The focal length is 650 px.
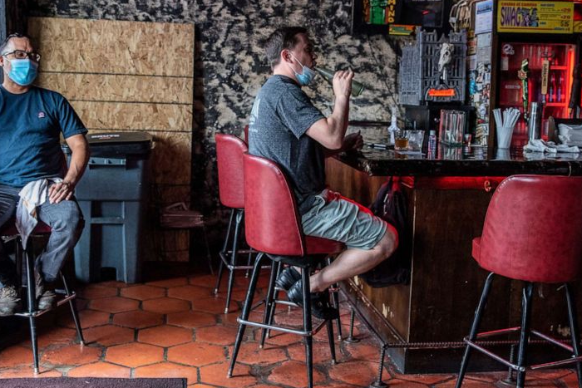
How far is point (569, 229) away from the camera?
259cm

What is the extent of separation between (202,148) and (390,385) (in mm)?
3053

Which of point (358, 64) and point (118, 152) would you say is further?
point (358, 64)

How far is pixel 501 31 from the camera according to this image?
549 centimetres

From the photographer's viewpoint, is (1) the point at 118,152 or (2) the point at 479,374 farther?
(1) the point at 118,152

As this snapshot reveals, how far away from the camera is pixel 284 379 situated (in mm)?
3146

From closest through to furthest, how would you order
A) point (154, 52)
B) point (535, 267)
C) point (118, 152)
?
point (535, 267) < point (118, 152) < point (154, 52)

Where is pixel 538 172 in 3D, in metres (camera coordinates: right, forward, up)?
(1.15, 3.09, 0.10)

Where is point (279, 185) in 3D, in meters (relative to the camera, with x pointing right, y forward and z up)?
(-0.05, 2.79, 0.04)

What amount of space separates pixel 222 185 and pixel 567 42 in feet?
11.6

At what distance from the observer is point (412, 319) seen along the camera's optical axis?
10.5ft

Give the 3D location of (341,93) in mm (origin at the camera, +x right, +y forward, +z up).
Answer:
(233, 3028, 469)

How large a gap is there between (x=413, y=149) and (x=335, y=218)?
3.13 feet

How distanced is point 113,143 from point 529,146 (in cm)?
269

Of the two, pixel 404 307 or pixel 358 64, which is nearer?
pixel 404 307

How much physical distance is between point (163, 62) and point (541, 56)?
343 centimetres

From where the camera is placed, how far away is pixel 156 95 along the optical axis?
17.5 feet

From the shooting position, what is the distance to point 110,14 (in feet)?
17.4

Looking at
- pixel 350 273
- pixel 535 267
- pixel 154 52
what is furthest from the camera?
pixel 154 52

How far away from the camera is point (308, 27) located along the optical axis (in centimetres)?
555

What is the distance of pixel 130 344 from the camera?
353cm

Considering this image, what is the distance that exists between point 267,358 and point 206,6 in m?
3.21

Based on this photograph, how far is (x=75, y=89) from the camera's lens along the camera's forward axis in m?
5.26
